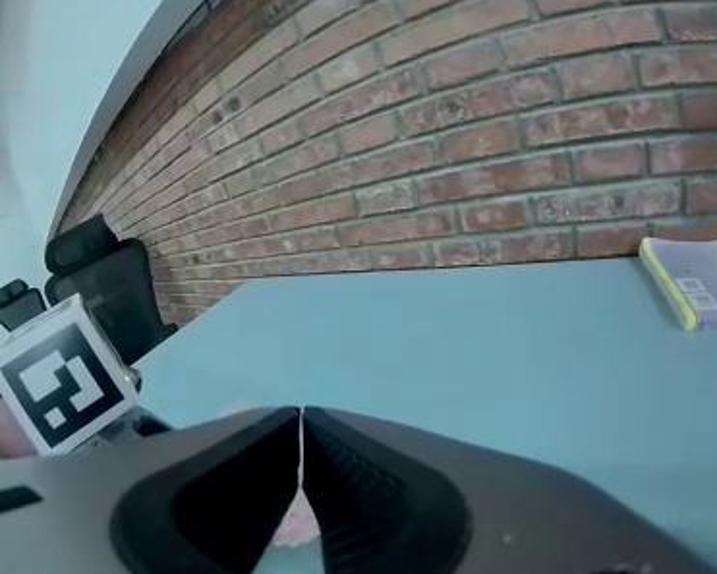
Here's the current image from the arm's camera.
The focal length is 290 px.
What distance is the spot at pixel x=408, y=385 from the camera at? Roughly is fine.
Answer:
32 cm
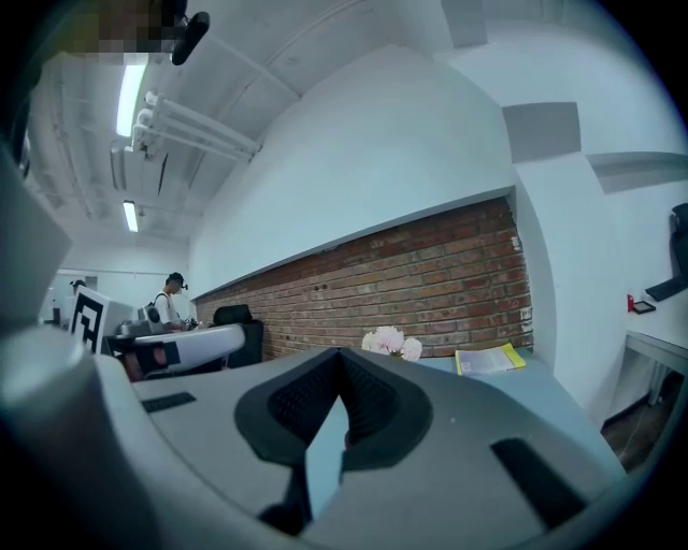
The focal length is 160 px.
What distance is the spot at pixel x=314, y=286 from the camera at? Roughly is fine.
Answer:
109 cm
